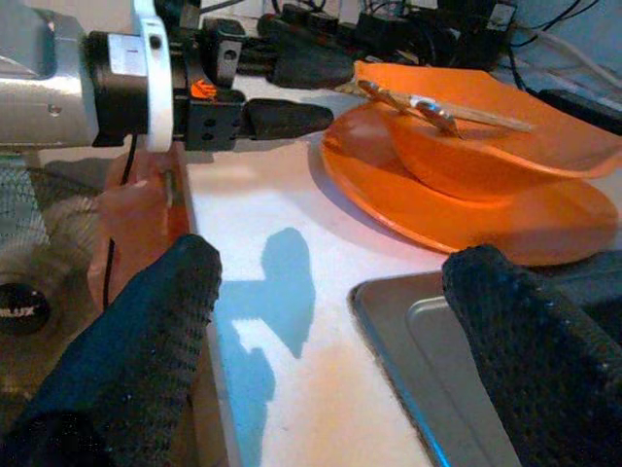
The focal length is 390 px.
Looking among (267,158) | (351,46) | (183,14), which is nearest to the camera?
(183,14)

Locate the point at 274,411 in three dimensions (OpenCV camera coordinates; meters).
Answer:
(-0.014, 0.072, 0.151)

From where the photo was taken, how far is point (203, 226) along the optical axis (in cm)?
23.0

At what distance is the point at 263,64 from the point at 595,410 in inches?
8.92

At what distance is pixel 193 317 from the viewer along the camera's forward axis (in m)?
0.083

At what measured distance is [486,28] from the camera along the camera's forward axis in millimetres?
591

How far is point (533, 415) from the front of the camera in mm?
68

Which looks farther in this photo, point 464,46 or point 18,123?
point 464,46

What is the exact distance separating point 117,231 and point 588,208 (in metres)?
0.453

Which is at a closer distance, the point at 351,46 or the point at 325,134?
the point at 325,134

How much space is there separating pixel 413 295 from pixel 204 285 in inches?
5.59

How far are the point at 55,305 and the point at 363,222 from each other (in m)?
0.649

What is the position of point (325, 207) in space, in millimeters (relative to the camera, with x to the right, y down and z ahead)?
(9, -13, 260)

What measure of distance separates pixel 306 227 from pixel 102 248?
41.2 cm

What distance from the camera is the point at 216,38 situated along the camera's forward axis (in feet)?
0.635

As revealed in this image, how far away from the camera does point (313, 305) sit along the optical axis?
0.195 m

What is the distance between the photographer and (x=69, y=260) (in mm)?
726

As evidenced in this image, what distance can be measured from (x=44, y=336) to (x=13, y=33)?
0.661 metres

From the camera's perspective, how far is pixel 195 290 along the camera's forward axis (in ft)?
0.282

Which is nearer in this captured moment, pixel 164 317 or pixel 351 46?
pixel 164 317

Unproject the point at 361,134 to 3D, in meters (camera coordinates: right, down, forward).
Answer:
(0.042, -0.078, 0.325)

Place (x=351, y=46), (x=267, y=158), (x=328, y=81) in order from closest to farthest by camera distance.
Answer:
(x=328, y=81)
(x=267, y=158)
(x=351, y=46)

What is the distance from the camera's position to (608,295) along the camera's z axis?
0.794 ft
